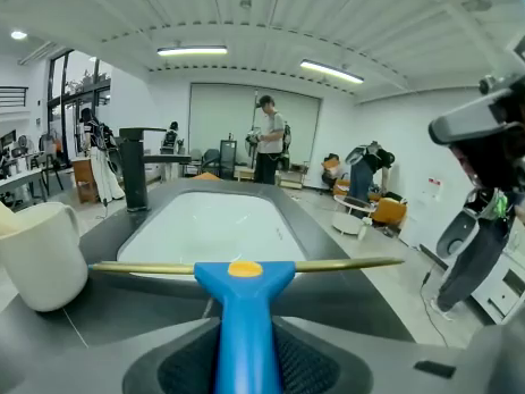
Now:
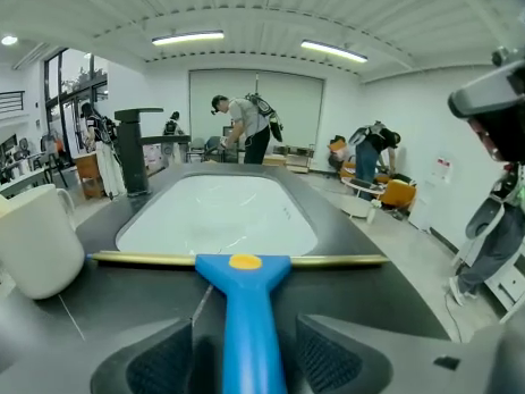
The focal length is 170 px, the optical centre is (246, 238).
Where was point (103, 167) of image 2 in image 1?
[97, 172]
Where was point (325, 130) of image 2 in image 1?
[320, 147]
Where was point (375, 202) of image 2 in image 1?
[367, 220]
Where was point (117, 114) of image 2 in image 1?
[122, 131]
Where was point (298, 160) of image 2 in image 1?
[292, 176]
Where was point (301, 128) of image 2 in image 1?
[296, 145]
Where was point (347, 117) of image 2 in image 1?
[342, 136]
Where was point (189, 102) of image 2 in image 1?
[189, 114]
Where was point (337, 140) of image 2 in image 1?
[331, 158]
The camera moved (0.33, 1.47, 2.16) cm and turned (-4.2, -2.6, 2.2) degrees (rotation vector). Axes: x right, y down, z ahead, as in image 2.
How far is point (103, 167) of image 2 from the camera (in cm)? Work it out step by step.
Match in image 1: (97, 172)
Lens distortion: too large to triangulate
Estimated depth: about 202.1 cm
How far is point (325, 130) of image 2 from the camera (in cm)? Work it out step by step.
Match in image 1: (320, 147)
Lens distortion: too large to triangulate
Estimated depth: about 406.7 cm
